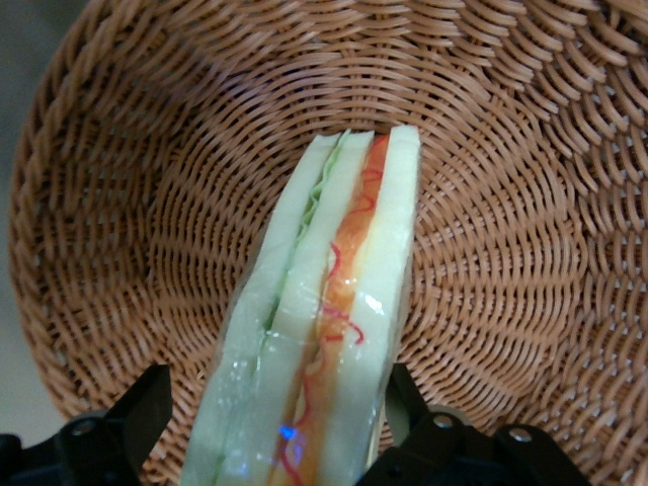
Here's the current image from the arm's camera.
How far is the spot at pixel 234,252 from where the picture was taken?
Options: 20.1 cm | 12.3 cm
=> 20.1 cm
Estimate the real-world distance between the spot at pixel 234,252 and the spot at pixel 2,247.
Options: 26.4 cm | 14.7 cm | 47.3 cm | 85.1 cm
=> 14.7 cm
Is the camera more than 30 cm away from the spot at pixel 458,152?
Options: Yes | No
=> No
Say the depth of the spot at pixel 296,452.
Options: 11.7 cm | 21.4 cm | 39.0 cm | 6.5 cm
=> 11.7 cm
